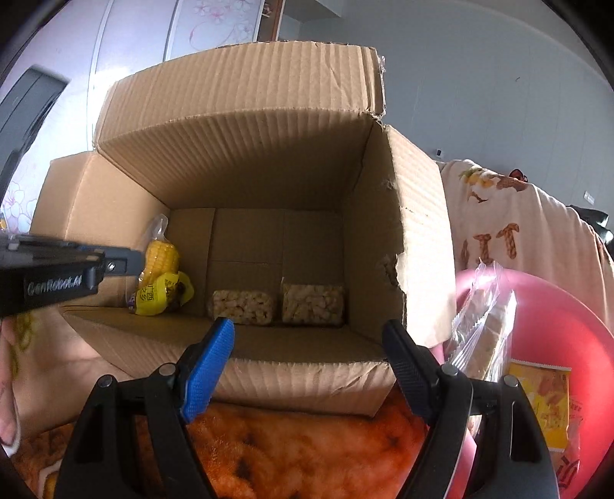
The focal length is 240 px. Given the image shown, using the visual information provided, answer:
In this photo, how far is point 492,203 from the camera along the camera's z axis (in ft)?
1.205

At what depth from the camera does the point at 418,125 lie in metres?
1.898

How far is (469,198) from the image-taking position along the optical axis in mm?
440

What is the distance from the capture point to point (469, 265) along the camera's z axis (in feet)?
1.159

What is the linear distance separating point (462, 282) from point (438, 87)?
2516mm

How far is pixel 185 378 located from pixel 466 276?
9.10 inches

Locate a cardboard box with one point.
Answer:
[399,245]

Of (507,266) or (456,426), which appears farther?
(507,266)

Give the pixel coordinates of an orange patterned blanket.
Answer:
(299, 449)

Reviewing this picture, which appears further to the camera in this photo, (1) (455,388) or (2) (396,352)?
(2) (396,352)

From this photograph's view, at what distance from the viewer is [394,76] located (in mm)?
1778

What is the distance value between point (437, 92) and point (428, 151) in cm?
66.0

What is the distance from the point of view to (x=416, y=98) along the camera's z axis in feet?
5.831

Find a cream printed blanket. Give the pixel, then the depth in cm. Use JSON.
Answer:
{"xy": [499, 222], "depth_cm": 32.9}

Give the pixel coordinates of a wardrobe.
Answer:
(134, 46)

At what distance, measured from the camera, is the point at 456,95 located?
1.496 meters

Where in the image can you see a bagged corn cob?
(161, 255)

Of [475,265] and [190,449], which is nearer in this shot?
[190,449]

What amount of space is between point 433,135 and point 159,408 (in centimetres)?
258.7

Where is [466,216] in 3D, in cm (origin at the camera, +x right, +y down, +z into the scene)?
(35.0, -9.7, 41.5)

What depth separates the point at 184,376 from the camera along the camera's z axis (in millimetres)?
68

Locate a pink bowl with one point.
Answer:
(556, 329)

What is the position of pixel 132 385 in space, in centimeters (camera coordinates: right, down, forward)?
(-6.3, 4.5, 6.0)
